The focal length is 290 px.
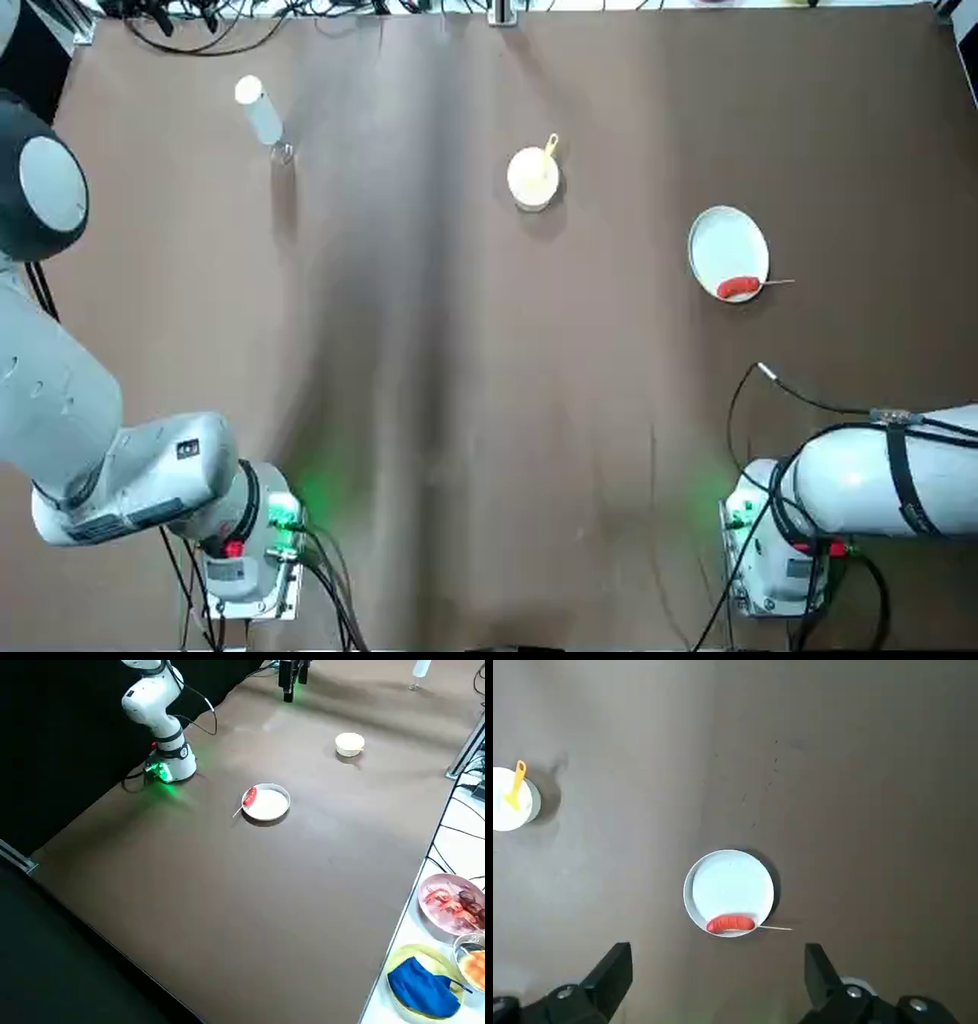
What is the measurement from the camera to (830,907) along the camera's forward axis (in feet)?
2.033

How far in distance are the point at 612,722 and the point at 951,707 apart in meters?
0.668

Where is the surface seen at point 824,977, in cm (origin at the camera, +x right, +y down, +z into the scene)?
(3.2, 4.9, 10.6)

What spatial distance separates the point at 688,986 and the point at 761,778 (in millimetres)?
474

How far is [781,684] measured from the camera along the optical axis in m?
0.569

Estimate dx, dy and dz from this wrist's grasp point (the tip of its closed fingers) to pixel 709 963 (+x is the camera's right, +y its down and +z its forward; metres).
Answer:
(-0.052, 0.206, 0.479)

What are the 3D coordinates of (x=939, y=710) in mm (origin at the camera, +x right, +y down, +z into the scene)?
(401, -261, 574)

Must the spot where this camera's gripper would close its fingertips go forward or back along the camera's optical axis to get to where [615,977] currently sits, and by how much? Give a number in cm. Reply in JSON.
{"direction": "back", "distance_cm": 3.5}

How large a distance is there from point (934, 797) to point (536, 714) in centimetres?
81.5

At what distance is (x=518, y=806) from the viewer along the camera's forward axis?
1.890ft

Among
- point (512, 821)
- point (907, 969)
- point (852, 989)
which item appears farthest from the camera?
point (907, 969)

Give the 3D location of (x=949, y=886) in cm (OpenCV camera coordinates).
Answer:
(45.0, 9.3, 61.5)

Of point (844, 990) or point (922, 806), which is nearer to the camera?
point (844, 990)

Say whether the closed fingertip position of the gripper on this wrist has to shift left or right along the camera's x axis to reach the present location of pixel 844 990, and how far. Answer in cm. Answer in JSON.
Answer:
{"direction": "right", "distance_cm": 4.5}

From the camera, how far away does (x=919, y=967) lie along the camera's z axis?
0.635 metres

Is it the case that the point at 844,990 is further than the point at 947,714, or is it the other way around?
the point at 947,714

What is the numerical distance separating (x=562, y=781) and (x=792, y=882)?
514mm

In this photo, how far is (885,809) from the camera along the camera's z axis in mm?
596

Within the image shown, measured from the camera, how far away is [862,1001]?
9.1 cm

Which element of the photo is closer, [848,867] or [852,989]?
[852,989]

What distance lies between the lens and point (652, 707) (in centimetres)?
57.3

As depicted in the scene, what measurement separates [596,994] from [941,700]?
0.732 metres

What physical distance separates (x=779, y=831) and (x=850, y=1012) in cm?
52.5

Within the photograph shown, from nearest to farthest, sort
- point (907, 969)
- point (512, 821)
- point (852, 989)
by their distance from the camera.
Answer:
point (852, 989)
point (512, 821)
point (907, 969)

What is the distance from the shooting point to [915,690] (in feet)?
1.870

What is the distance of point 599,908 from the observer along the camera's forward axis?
2.034 feet

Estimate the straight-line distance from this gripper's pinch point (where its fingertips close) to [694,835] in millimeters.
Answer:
459
